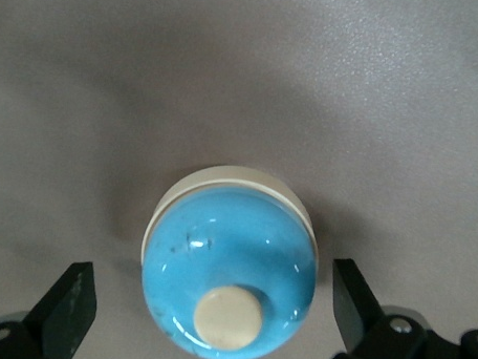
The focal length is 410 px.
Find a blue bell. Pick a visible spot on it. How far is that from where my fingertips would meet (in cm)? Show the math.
Where the fingertips would meet: at (213, 268), depth: about 16.4 cm
Blue bell: at (224, 266), depth: about 11.8 cm
Forward = object depth - fingertip depth = 11.8 - 16.4 = -4.6 cm
Right of the fingertips: about 0.6 cm
Down from the fingertips: about -1.7 cm
Distance = sqrt(forward^2 + right^2 + down^2) = sqrt((-4.6)^2 + 0.6^2 + (-1.7)^2) = 4.9 cm
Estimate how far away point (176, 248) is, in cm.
12.2
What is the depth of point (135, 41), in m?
0.140
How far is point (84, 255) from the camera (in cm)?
15.7
